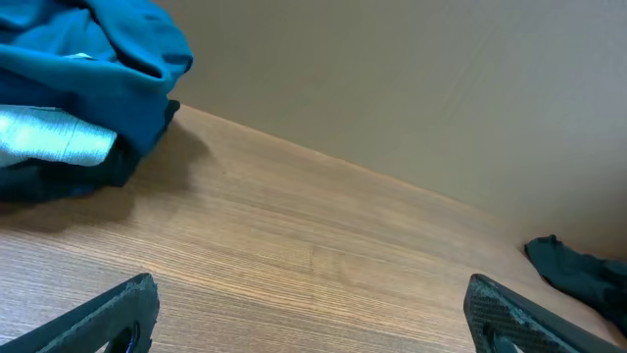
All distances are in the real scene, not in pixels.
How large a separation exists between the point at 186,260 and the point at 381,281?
0.225 meters

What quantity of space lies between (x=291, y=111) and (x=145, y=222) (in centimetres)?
34.7

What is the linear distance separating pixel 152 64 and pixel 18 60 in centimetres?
10.0

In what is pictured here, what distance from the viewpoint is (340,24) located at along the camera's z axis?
518mm

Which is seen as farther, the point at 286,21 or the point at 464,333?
the point at 286,21

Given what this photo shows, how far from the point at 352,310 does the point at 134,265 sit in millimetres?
213

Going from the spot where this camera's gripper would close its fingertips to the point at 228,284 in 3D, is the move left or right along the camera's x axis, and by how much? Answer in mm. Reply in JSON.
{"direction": "left", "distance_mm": 79}

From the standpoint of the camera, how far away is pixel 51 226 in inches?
10.90

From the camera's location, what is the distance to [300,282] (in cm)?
33.4

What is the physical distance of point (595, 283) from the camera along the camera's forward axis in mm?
538

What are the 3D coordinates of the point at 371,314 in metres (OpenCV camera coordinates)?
(0.061, 0.145, 0.336)

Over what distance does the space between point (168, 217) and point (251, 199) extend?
0.112 meters

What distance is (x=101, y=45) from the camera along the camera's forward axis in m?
0.322

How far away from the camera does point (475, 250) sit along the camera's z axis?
54.7cm

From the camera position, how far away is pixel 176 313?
0.257 m

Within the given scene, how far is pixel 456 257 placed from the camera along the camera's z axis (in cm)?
50.1

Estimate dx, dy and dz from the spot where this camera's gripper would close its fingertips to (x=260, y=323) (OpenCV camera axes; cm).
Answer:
(-4.6, 9.4, 18.2)

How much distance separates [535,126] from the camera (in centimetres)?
61.7

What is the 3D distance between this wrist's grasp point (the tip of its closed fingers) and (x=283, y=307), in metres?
0.225

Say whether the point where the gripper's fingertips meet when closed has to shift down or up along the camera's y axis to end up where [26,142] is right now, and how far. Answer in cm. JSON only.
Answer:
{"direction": "up", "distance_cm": 6.1}

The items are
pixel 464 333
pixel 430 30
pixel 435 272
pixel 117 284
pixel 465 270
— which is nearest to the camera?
pixel 117 284

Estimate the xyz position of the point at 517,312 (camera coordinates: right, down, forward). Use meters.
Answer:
(0.047, 0.031, 0.072)

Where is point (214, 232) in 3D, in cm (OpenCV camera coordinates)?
(-10.9, 6.1, 34.5)

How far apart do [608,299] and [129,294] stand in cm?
71.6

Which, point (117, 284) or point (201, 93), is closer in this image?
point (117, 284)

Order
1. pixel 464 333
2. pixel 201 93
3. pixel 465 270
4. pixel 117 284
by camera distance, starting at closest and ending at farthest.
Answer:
pixel 117 284
pixel 464 333
pixel 465 270
pixel 201 93
